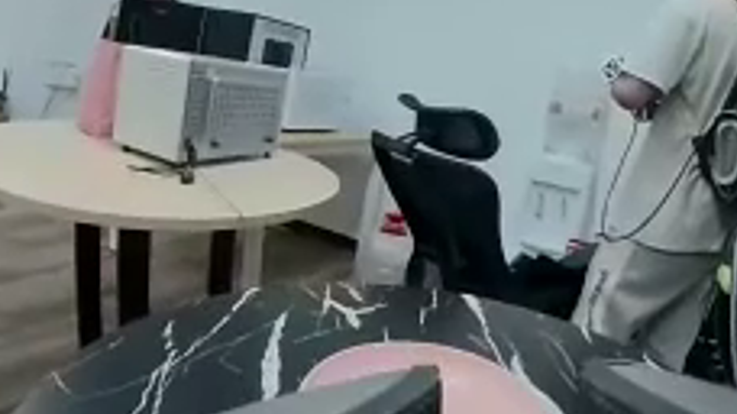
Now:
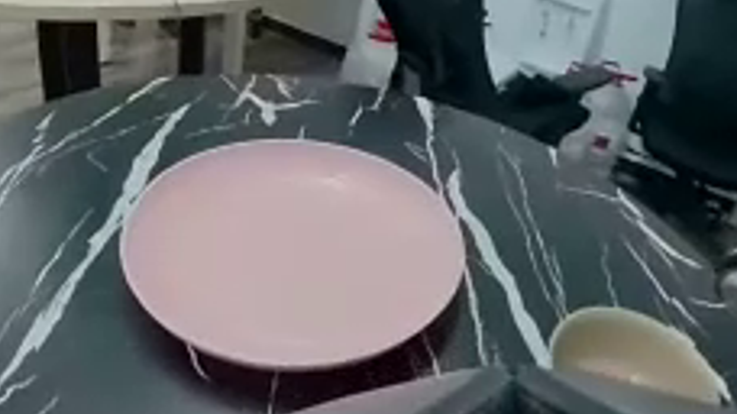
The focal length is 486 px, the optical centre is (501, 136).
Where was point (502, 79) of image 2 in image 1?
[512, 262]
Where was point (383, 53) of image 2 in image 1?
[397, 246]
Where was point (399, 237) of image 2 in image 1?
out of view
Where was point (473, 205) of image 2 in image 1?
[537, 383]
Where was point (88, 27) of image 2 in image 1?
[142, 236]
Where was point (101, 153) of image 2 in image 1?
[231, 358]
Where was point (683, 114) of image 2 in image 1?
hidden
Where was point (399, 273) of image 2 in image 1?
out of view
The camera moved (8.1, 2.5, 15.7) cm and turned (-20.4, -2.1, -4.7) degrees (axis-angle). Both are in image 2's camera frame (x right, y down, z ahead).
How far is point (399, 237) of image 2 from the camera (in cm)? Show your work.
Match in image 1: out of view, so can't triangulate
Depth by eye ≈ 40.0 cm
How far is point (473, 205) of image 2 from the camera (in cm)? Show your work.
Match in image 1: (537, 383)
Lens distortion: too large to triangulate
Depth by eye ≈ 49.5 cm
